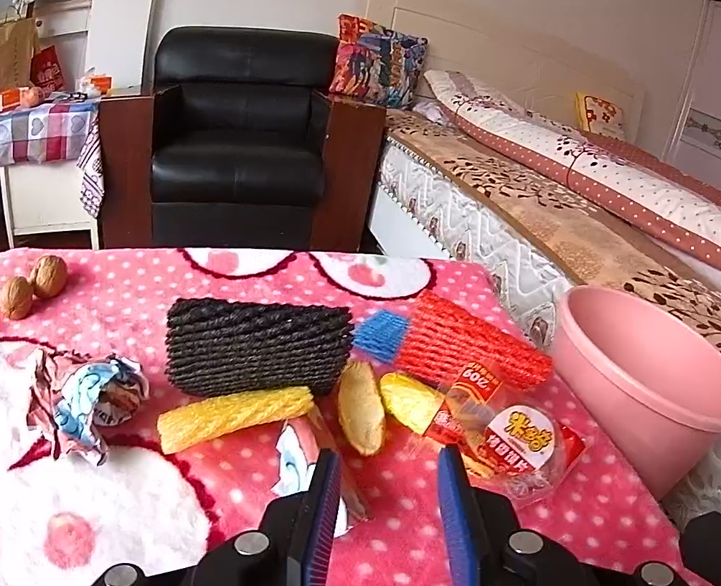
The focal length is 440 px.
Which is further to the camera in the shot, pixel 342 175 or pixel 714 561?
pixel 342 175

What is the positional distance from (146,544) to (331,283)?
273 millimetres

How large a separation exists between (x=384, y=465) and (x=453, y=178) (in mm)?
877

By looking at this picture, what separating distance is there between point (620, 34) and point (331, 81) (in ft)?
5.932

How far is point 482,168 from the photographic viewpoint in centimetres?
101.3

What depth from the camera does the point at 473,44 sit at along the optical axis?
182.0 cm

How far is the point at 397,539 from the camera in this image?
19.4 centimetres

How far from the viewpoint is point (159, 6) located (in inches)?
59.13

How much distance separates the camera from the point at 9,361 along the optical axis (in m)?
0.239

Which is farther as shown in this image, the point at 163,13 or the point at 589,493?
the point at 163,13

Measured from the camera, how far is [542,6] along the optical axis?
1.812 metres

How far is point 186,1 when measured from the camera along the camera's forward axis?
1.526 meters

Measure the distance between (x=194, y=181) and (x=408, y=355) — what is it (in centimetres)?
119.4

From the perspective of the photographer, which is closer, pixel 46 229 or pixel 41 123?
pixel 41 123

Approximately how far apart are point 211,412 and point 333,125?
1.271m

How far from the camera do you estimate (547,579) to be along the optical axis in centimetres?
6.0

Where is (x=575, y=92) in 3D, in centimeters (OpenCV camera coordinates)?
(114.2, -114.2, 204.8)

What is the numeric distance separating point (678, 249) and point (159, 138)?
56.42 inches

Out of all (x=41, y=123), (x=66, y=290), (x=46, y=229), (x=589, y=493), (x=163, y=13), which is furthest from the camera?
(x=163, y=13)

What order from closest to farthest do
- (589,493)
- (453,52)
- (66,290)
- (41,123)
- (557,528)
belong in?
(557,528)
(589,493)
(66,290)
(41,123)
(453,52)

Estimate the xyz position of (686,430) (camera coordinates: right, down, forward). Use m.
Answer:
(0.254, 0.100, 0.264)

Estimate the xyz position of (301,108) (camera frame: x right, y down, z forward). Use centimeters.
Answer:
(-23.8, -73.5, 164.1)

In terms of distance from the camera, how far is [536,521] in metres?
0.210
